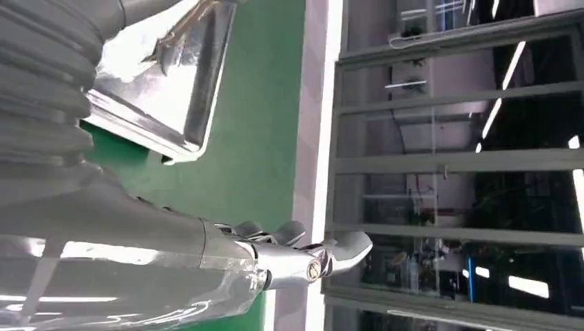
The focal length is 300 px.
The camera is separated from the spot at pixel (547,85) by 2.32 meters.
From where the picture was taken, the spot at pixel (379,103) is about 2.87 meters away.
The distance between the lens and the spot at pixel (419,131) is 2.78 meters.
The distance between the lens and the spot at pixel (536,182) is 2.35 meters.
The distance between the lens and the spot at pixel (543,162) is 2.26 meters.
